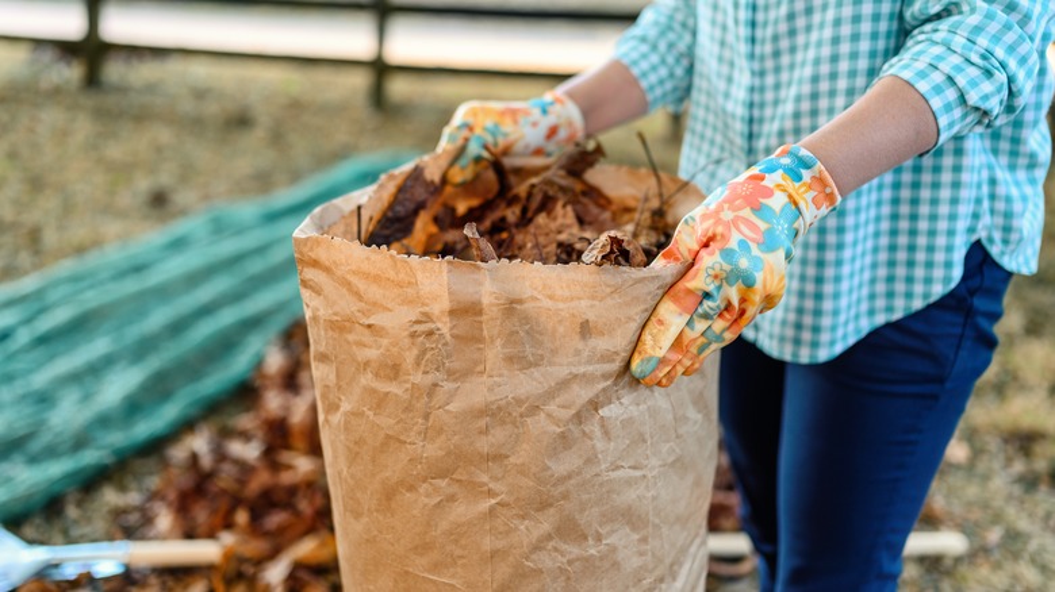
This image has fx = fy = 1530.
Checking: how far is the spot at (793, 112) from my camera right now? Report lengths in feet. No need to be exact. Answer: About 5ft
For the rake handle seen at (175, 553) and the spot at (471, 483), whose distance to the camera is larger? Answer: The rake handle seen at (175, 553)
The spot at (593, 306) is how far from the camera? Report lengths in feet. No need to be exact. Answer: About 4ft
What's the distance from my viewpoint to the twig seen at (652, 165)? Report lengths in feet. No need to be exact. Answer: About 5ft
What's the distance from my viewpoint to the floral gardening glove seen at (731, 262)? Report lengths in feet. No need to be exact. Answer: About 4ft
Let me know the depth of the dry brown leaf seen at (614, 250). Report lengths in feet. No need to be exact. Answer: About 4ft
